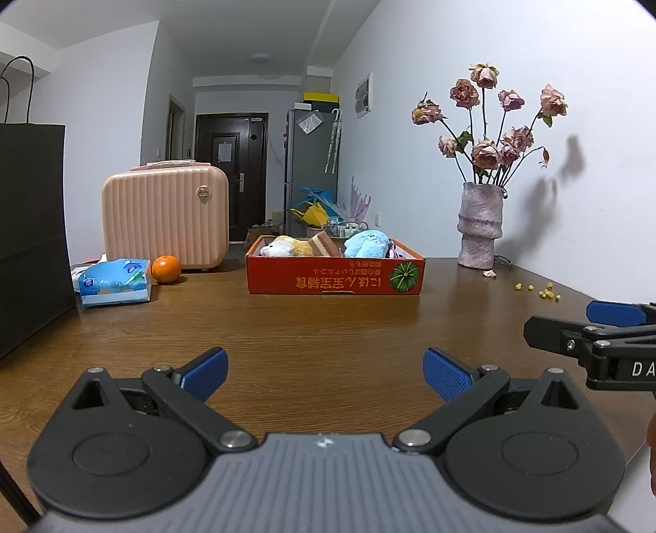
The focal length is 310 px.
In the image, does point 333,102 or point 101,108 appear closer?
point 101,108

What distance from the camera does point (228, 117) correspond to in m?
4.282

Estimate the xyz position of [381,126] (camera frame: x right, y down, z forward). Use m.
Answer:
(0.392, -1.048, 1.980)

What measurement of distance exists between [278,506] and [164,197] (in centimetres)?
67.7

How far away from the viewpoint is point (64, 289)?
1.262ft

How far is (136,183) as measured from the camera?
0.559 m

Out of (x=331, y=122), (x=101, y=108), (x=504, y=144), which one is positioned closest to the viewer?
(x=504, y=144)

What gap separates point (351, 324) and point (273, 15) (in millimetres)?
3202

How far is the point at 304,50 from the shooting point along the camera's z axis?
3.081 meters

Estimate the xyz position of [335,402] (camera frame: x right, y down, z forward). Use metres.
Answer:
(0.008, 0.121, 0.275)

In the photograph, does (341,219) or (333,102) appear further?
(333,102)

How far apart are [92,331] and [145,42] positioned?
3146mm

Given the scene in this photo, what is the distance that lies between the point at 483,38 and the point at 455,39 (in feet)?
0.702

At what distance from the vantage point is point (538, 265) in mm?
788

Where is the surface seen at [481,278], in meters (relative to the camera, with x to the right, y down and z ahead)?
(0.389, 0.010, 0.703)

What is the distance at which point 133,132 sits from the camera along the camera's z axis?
2.200 metres

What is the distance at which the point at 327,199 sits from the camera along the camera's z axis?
9.311ft

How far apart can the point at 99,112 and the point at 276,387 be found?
3210mm

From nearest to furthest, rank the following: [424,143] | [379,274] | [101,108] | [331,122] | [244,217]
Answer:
1. [379,274]
2. [424,143]
3. [101,108]
4. [331,122]
5. [244,217]

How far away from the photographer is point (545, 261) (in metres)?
0.757

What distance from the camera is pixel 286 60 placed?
11.095ft

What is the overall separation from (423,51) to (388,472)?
1.845 metres
